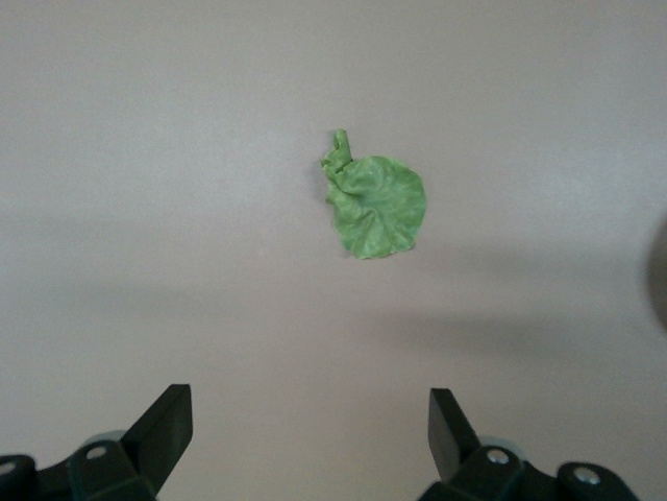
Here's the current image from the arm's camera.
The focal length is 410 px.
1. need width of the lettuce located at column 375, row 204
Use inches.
The lettuce located at column 375, row 204: about 4.4in.
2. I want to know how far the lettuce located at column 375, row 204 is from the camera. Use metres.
Estimated at 0.425m.
